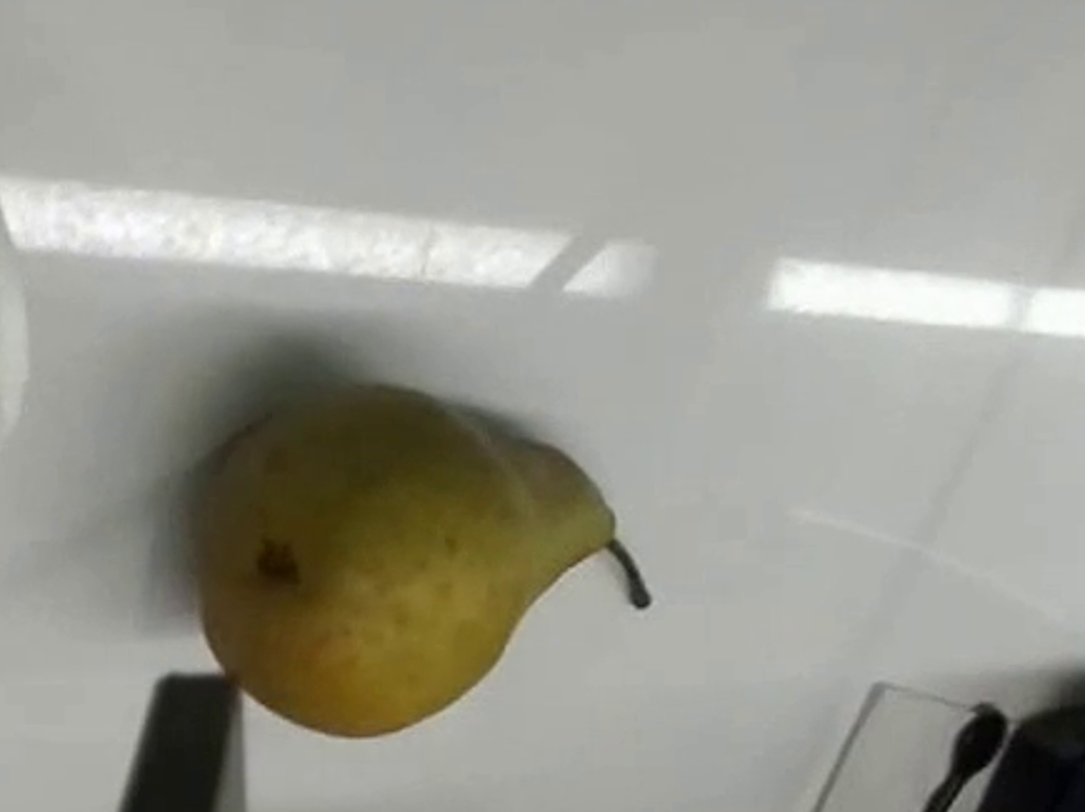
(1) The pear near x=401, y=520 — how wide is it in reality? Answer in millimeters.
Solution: 62
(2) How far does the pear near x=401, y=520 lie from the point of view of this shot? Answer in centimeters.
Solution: 32.8
